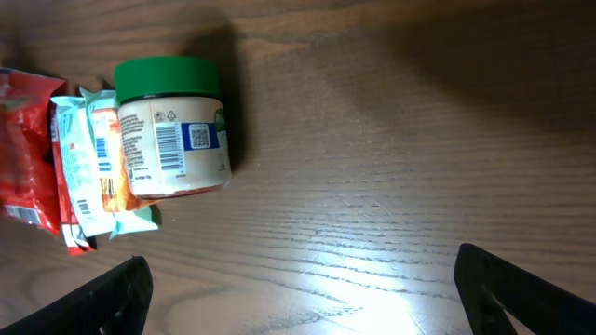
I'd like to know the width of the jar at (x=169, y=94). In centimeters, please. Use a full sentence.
The jar at (x=169, y=94) measures 6.2 cm across.
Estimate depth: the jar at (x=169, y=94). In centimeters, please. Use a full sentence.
From where the picture was taken, the jar at (x=169, y=94) is about 18.1 cm away.
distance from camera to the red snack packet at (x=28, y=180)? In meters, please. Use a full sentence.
The red snack packet at (x=28, y=180) appears at a camera distance of 0.288 m.
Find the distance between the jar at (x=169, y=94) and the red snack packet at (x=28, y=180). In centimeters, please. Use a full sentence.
distance from the jar at (x=169, y=94) to the red snack packet at (x=28, y=180) is roughly 21.8 cm
